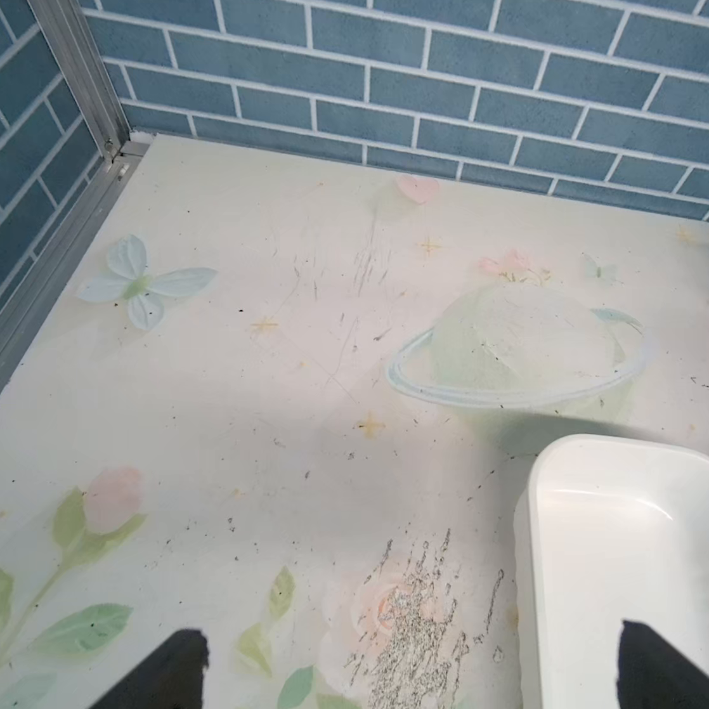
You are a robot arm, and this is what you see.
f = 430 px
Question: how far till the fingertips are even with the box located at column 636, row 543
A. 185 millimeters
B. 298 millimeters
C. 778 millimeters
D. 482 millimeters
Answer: A

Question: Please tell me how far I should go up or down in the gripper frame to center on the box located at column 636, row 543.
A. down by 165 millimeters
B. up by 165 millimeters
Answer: A

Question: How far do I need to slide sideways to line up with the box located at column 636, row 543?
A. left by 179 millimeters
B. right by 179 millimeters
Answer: B

